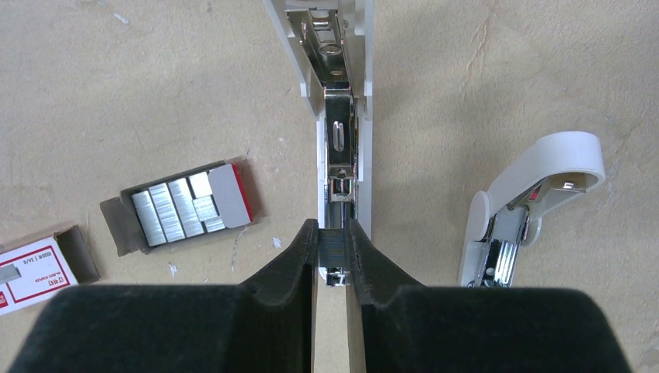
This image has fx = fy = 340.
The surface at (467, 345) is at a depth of 3 cm.
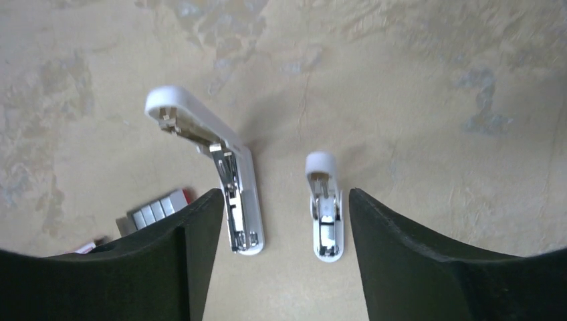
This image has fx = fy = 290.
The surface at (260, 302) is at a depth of 29 cm.
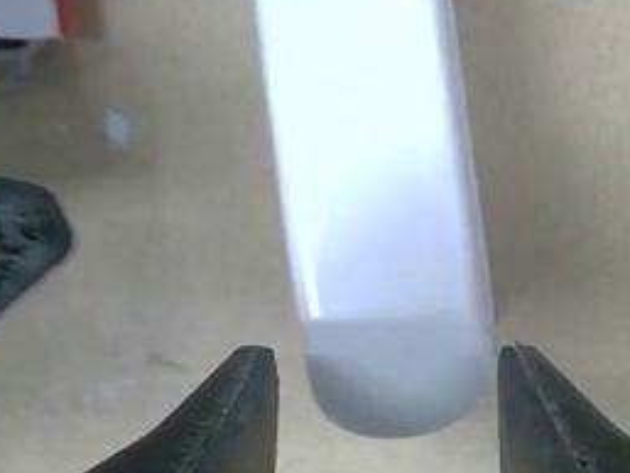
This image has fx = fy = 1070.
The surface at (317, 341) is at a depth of 16 cm.
